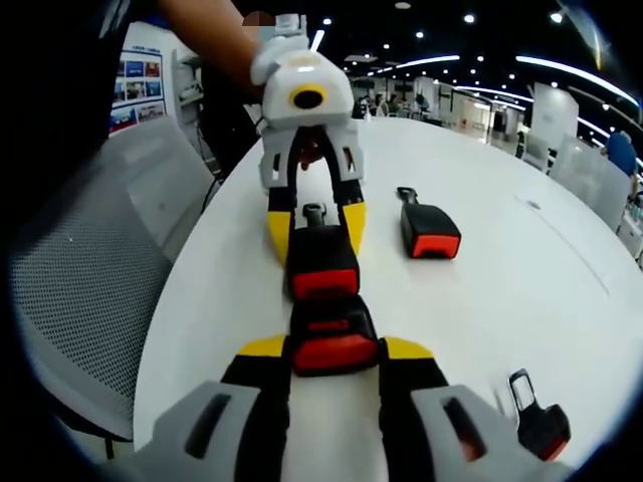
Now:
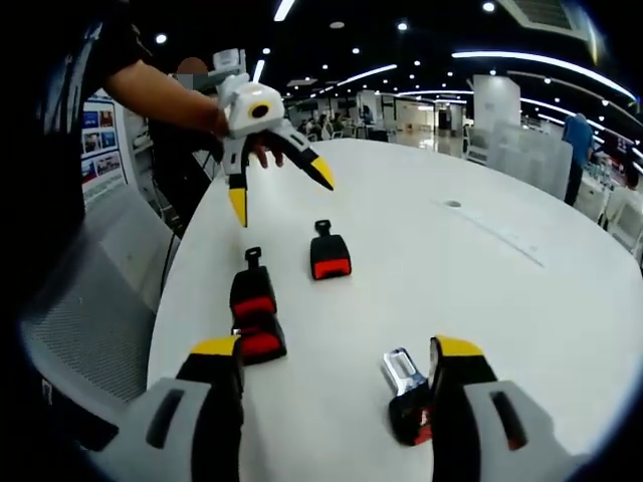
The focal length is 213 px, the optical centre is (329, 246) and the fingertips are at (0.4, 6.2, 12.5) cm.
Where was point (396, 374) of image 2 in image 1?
[517, 402]
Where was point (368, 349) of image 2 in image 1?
[484, 366]
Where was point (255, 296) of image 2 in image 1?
[330, 268]
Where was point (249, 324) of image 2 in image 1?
[326, 318]
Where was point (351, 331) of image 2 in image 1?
[463, 338]
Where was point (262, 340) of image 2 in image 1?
[350, 345]
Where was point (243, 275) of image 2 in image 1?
[304, 234]
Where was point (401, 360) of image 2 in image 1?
[523, 387]
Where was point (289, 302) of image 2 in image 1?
[376, 282]
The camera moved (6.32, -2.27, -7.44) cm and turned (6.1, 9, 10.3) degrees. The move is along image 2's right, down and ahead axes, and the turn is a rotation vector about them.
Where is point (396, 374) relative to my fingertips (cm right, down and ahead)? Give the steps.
In image 1: (517, 402)
Lens distortion: too large to triangulate
Estimated depth ≈ 14.6 cm
Right of the camera ≈ 5.5 cm
Down from the camera ≈ 10.5 cm
Offset = (right, down, depth) − fingertips = (5.5, 10.5, 14.6) − (0.4, 6.2, 12.5) = (5.1, 4.3, 2.1) cm
Would closing now pinch that exact spot? no
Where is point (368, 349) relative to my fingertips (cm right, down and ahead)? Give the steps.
In image 1: (484, 366)
Lens distortion: too large to triangulate
Estimated depth ≈ 17.9 cm
Right of the camera ≈ 3.6 cm
Down from the camera ≈ 9.6 cm
Offset = (right, down, depth) − fingertips = (3.6, 9.6, 17.9) − (0.4, 6.2, 12.5) = (3.2, 3.4, 5.4) cm
Would closing now pinch that exact spot? no
